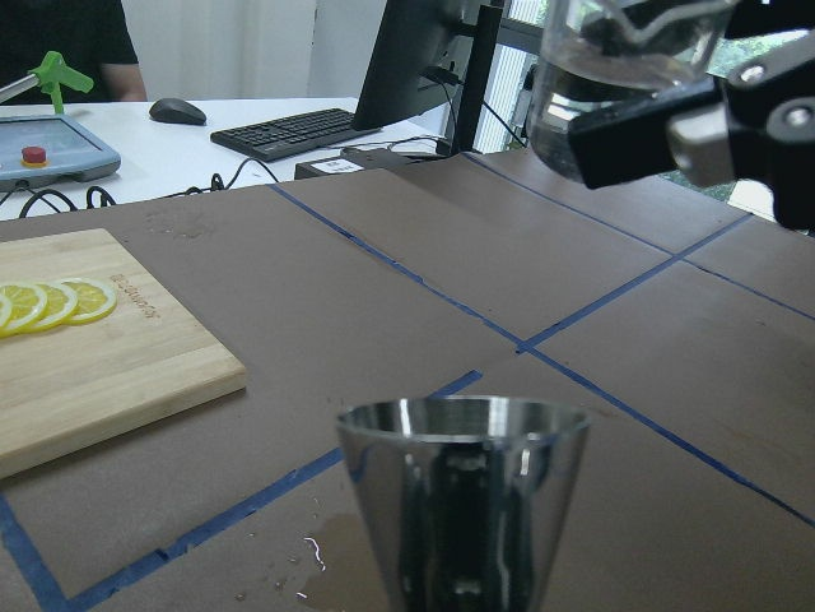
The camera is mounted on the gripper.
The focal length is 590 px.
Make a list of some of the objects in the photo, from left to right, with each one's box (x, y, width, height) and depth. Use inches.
wooden cutting board: [0, 229, 246, 249], 14.1 in
lemon slice: [0, 282, 47, 55], 16.0 in
lemon slice: [0, 293, 13, 37], 15.6 in
lemon slice: [23, 282, 56, 51], 16.5 in
lemon slice: [60, 278, 57, 47], 17.2 in
black computer mouse: [149, 98, 57, 27], 46.7 in
black keyboard: [210, 108, 168, 54], 46.5 in
black box: [294, 148, 121, 32], 39.8 in
metal cup: [337, 397, 251, 215], 3.7 in
black computer monitor: [353, 0, 149, 153], 38.7 in

